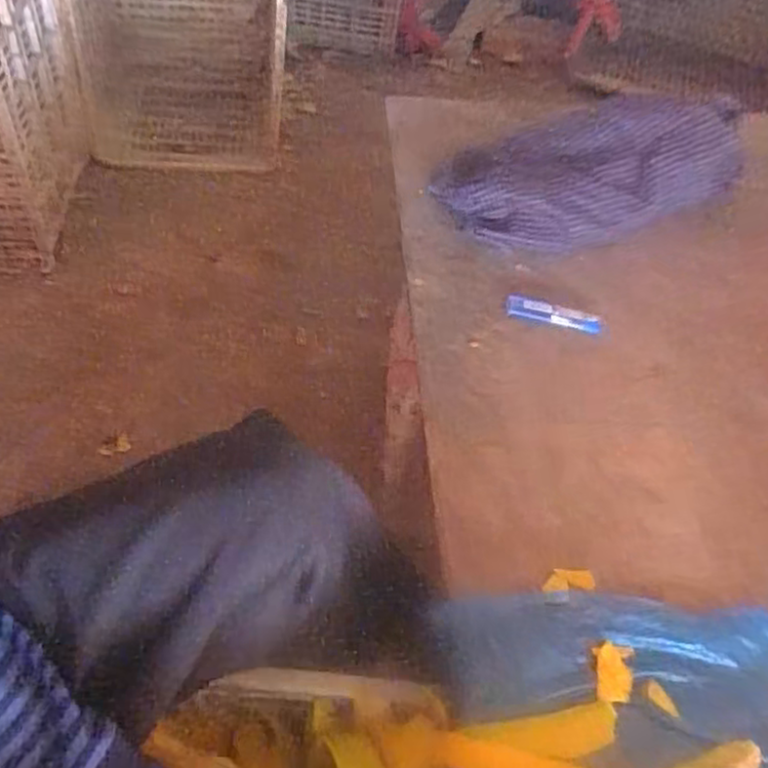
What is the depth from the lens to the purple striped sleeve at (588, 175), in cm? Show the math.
Edge pixels: (453, 222), (741, 116)
Real size across the line of sight ~ 33.3 cm
Size in pixels = sqrt((741 - 453)**2 + (222 - 116)**2) = 307 px
Focal length ~ 710 px
Distance = focal length * real size / size in pixels = 710 * 33.3 / 307 = 77.0 cm
